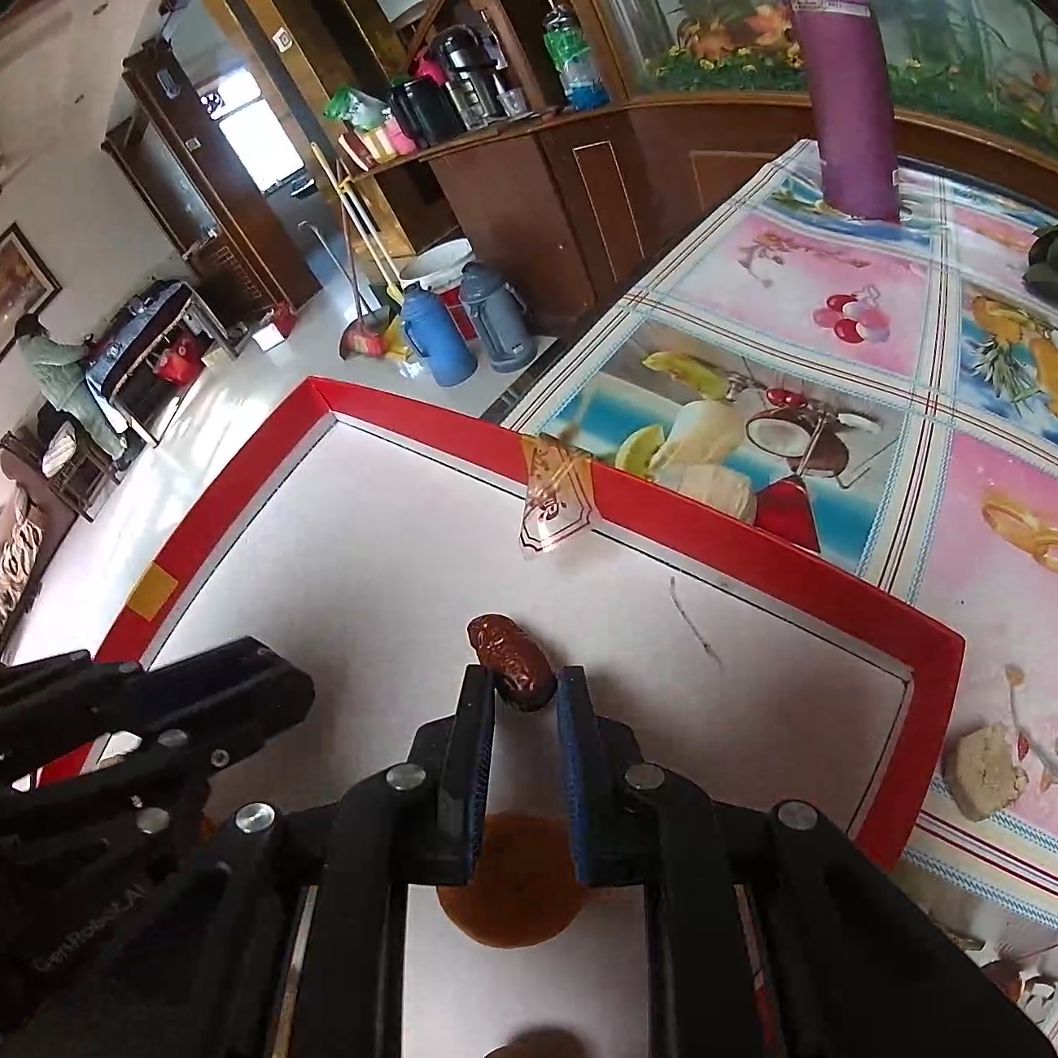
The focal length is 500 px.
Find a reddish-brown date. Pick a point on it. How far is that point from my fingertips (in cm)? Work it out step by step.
Where the fingertips would meet: at (527, 688), depth ≈ 12.9 cm
Reddish-brown date: at (511, 661), depth ≈ 12.5 cm
Ahead = object depth - fingertip depth = 12.5 - 12.9 = -0.4 cm
Right of the fingertips ≈ -0.4 cm
Down from the fingertips ≈ -0.8 cm
Distance = sqrt(ahead^2 + right^2 + down^2) = sqrt((-0.4)^2 + (-0.4)^2 + (-0.8)^2) = 1.0 cm
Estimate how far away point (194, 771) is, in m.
0.088
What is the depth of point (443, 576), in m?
0.162
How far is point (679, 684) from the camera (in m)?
0.123
